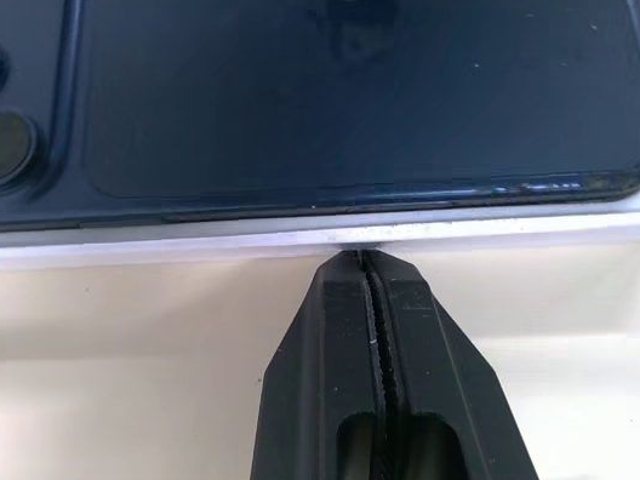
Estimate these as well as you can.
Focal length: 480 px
[request] How far off is the white box at pixel 327,236 from whoever took this picture? Answer in a sentence.
[reply] The range from the camera to the white box at pixel 327,236 is 89 mm.
[request] What is the direct line distance between the surface at 133,352 and the white box at pixel 327,236? Answer in a sentence.
[reply] The estimated distance from the white box at pixel 327,236 to the surface at 133,352 is 60 mm.
[request] Range to the surface at 10,40? Tell me briefly.
[reply] The depth of the surface at 10,40 is 97 mm.
[request] Give me the depth of the surface at 263,20. Answer in a sentence.
[reply] From the look of it, the surface at 263,20 is 96 mm from the camera.
